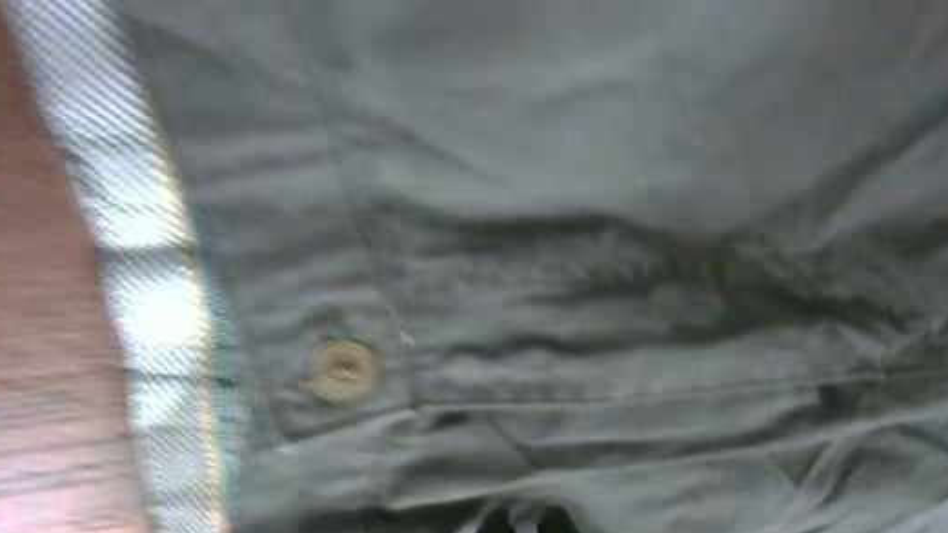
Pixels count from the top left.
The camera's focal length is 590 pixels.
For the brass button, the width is 0.018 meters.
